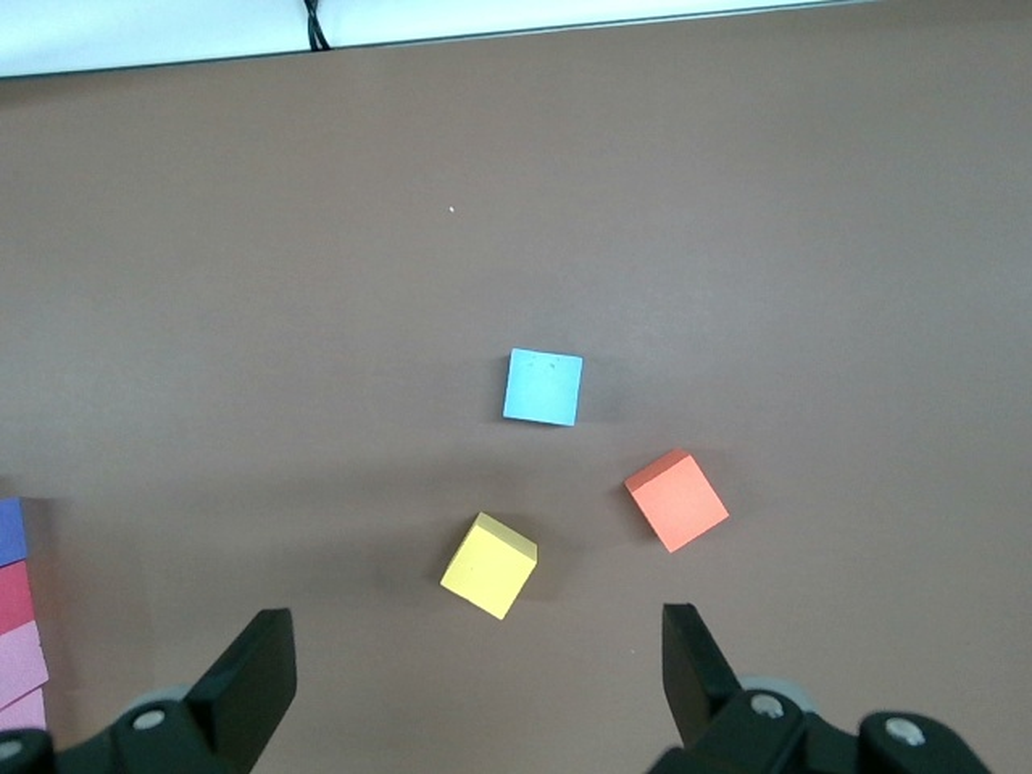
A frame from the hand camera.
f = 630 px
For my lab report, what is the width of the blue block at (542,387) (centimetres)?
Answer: 5.9cm, roughly.
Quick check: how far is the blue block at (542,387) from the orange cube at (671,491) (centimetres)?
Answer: ~14.2cm
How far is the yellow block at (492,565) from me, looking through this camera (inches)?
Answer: Around 20.9in.
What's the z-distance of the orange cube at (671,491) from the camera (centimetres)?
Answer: Somewhere near 53.7cm.
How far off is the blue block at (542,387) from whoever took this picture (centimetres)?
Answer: Roughly 53.2cm.
